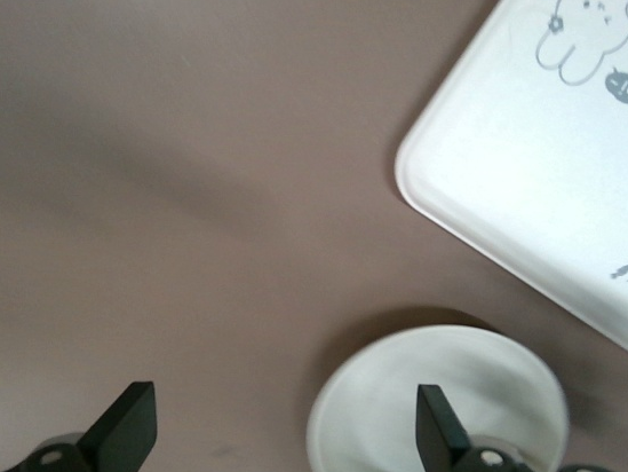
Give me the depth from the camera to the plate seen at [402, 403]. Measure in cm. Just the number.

36.4

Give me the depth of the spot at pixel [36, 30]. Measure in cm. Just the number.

28.8

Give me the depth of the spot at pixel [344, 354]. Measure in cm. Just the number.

35.4

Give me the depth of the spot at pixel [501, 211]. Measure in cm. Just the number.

31.6

